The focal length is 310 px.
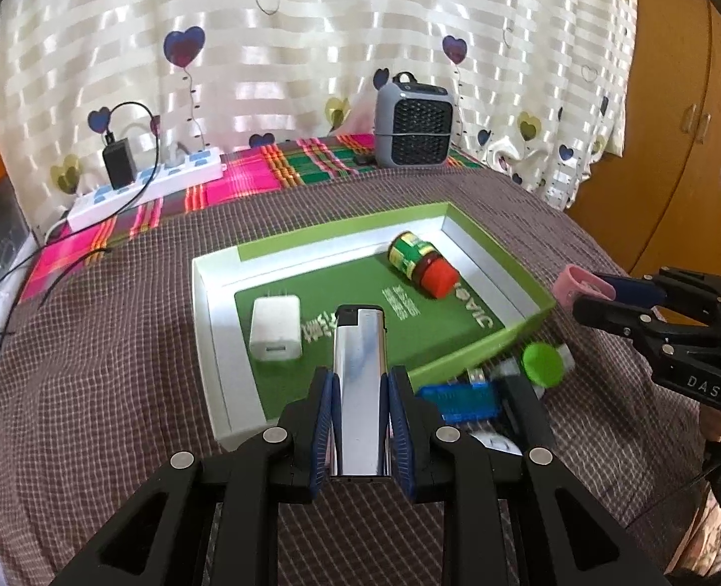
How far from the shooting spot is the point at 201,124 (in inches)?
15.45

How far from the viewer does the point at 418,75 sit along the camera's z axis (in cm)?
48.0

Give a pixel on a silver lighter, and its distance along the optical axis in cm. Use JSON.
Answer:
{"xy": [359, 387], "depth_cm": 11.7}

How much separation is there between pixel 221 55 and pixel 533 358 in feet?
1.72

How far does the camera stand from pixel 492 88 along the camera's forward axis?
521 millimetres

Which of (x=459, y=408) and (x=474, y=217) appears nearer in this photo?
(x=459, y=408)

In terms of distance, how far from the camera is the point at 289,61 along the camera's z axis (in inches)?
14.82

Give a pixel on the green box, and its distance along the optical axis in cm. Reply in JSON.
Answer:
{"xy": [498, 252], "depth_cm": 24.5}

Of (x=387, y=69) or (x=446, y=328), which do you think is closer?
(x=446, y=328)

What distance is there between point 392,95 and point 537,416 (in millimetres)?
380

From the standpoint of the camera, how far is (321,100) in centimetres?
45.6

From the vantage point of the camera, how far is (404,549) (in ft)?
0.38

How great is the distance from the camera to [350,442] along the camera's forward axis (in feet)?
0.34

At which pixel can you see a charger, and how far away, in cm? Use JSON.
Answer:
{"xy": [277, 328], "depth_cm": 18.6}

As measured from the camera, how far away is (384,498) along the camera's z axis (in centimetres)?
13.8

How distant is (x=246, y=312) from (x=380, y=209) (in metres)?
0.20

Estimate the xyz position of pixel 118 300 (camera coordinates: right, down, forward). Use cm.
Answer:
(-22.0, 0.6, 21.5)

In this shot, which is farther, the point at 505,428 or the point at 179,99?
the point at 179,99

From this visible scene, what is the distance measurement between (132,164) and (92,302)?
238mm

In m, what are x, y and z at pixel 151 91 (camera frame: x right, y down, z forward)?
(-0.312, -0.306, 0.306)
